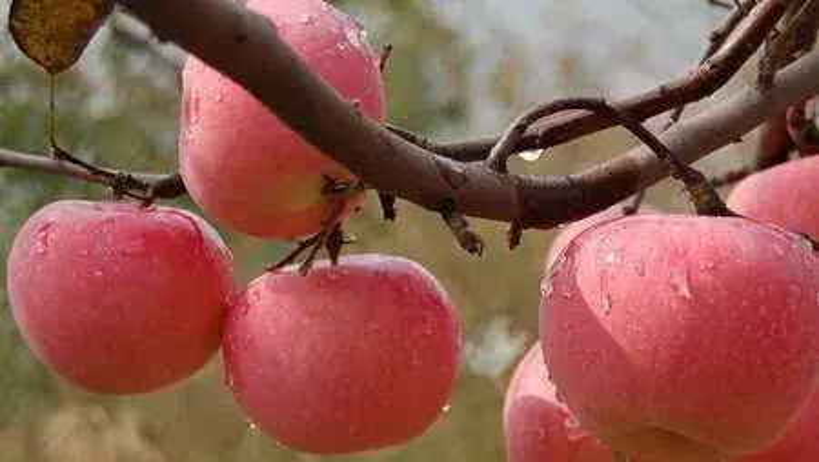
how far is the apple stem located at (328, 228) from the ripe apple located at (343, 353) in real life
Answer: approx. 2.6 inches
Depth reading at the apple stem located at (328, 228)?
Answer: approx. 37.8 inches
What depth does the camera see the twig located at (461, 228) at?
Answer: approx. 35.0 inches
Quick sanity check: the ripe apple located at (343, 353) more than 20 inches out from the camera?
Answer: yes
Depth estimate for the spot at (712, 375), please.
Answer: approx. 36.5 inches
